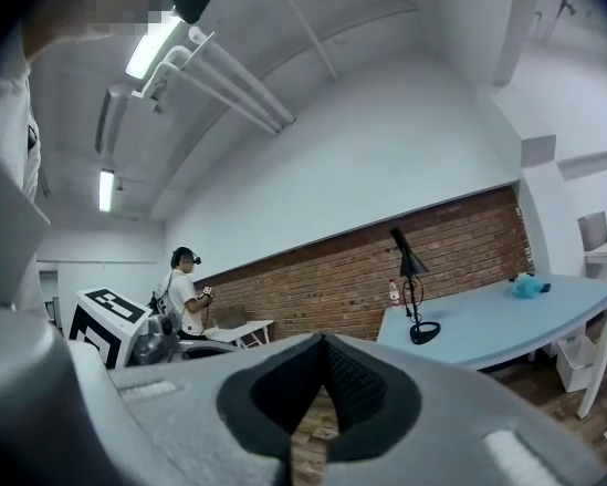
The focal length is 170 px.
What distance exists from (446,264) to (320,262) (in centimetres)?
102.1

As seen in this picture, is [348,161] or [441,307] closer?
[441,307]

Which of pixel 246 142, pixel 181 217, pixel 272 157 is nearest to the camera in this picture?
pixel 272 157

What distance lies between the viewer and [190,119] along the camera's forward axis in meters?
1.535

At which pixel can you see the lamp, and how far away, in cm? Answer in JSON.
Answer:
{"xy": [411, 289], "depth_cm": 59.0}

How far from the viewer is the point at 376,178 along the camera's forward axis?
114.9cm

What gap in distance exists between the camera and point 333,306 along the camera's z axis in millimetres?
1382

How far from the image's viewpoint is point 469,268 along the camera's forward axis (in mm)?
859

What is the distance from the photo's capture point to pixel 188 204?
2712 millimetres

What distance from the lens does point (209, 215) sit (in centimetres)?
227.0

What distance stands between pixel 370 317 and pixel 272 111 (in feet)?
7.260

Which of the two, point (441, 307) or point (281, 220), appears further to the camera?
point (281, 220)

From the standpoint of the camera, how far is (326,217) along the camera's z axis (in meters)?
1.337

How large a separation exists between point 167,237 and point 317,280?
3699mm

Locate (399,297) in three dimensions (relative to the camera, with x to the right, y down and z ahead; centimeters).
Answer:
(68.1, 38.3, 103.6)

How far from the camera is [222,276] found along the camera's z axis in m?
2.232

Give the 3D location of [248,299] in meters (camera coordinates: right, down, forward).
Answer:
(-0.682, 0.679, 1.933)

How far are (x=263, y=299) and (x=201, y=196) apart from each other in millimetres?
1925
